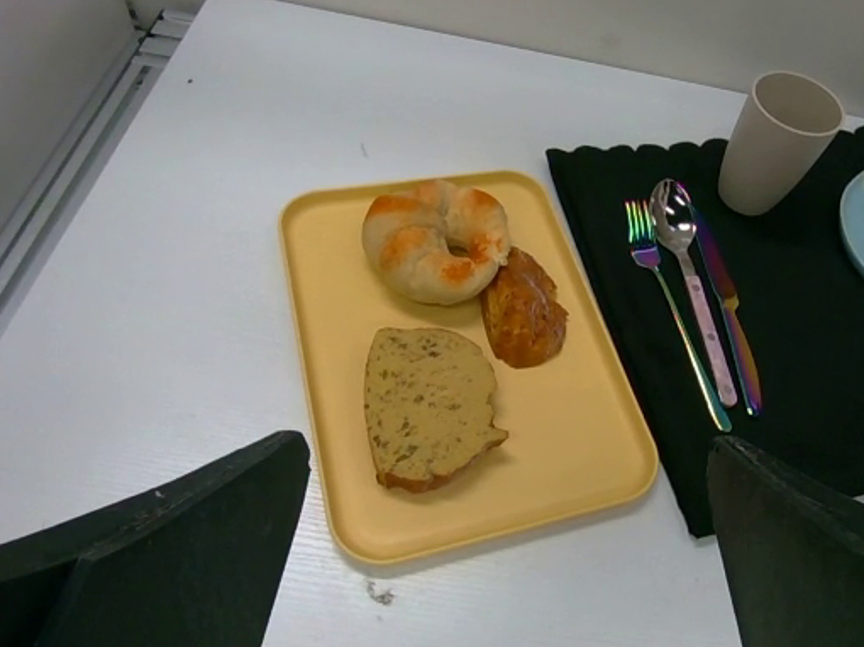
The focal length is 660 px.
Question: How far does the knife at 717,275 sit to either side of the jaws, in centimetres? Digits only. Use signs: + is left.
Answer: -16.0

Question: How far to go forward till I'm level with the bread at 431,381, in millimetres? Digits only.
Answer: 190

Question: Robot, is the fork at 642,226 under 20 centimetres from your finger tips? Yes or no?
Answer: No

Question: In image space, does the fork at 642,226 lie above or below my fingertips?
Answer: Above

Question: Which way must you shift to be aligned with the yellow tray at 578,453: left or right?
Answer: right

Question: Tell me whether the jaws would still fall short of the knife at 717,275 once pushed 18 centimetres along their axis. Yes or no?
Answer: Yes

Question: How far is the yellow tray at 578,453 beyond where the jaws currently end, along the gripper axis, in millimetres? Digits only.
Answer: 163

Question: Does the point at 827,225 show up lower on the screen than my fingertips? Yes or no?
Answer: No

